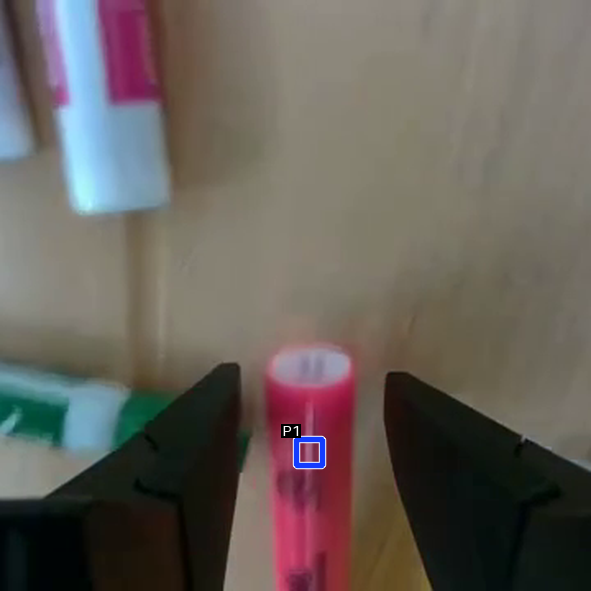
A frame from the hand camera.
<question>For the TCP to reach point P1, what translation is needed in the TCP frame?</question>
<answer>I'd say 0.2 cm left, 1.0 cm down and 0.6 cm back.</answer>
